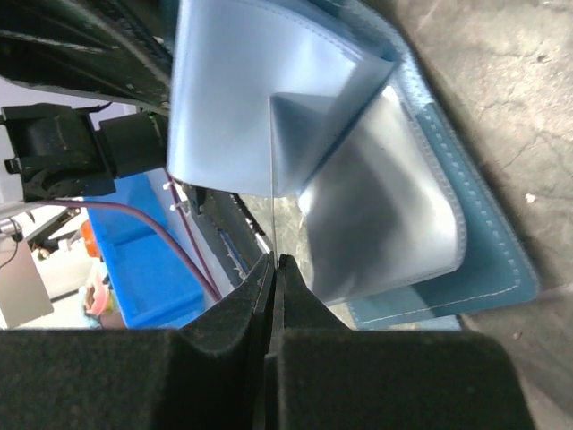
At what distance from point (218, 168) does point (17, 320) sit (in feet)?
3.126

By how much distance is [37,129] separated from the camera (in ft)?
1.149

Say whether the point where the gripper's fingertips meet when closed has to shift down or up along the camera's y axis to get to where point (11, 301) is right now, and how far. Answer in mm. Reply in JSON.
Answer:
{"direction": "down", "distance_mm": 175}

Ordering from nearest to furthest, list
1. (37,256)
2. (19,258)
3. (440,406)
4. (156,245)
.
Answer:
(440,406), (156,245), (19,258), (37,256)

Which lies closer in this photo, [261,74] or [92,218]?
[261,74]

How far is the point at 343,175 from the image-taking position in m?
0.146

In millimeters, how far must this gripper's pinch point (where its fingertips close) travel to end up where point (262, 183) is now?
34

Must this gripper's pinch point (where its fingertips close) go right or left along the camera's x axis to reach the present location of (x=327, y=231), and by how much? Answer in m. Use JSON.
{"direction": "right", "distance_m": 0.021}

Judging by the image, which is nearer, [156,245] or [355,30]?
[355,30]

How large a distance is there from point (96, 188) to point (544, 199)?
392mm

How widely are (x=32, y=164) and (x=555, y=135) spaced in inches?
14.90

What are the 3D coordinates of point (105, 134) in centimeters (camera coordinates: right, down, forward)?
(-17.9, -7.9, 38.4)

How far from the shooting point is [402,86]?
114 millimetres

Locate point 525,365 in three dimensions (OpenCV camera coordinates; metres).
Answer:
(0.071, 0.045, 0.114)

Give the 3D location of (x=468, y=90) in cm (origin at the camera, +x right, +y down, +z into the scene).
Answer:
(4.8, -3.3, 10.2)

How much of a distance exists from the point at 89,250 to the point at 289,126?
34.06 inches

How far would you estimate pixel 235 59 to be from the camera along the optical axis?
0.120m

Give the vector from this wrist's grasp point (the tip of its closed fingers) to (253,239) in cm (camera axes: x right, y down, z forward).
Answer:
(-2.2, 0.1, 14.9)

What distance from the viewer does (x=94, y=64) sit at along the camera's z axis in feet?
0.463

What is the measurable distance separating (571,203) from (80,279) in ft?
12.106

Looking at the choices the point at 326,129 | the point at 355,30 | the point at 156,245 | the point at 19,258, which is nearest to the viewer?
the point at 355,30

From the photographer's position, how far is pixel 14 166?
13.14 inches

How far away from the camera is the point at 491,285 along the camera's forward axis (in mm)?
106

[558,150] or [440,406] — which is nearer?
[440,406]

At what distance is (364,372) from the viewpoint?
0.101ft

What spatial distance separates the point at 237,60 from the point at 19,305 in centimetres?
100.3

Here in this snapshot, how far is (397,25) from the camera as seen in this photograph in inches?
4.54
